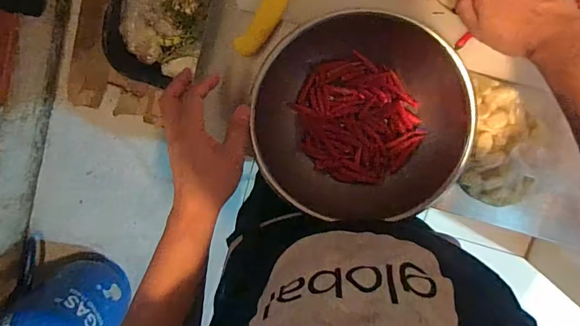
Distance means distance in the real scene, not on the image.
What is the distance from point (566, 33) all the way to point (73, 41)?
1.37 meters

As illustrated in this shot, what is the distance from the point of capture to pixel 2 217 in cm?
130.2

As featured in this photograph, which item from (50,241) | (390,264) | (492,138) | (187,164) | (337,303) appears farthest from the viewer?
(50,241)

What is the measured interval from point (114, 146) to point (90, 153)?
0.279 feet

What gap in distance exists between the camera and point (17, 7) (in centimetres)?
111.2

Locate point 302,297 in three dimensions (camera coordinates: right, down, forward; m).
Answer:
(0.009, 0.105, 0.335)

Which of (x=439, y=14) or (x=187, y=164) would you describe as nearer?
(x=187, y=164)

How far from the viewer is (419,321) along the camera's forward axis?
0.30 metres

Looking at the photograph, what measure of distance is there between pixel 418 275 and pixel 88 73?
1.30 meters

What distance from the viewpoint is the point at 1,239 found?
4.350 ft

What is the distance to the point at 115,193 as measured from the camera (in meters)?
1.47

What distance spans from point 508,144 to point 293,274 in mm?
323

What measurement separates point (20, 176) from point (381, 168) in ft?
4.17

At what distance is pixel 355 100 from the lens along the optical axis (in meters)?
0.54

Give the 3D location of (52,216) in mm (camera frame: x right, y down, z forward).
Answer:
(-843, 187, 1421)

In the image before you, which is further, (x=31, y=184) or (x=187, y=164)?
(x=31, y=184)

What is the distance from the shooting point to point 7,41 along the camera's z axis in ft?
3.61

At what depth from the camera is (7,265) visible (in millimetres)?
1393

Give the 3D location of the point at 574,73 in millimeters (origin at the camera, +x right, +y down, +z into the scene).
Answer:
(241, -78, 356)

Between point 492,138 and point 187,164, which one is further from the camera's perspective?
point 492,138

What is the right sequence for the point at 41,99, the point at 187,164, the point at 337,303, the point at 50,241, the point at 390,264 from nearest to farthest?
the point at 337,303 < the point at 390,264 < the point at 187,164 < the point at 41,99 < the point at 50,241

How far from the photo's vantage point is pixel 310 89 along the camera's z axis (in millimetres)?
542

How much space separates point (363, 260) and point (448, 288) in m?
0.07
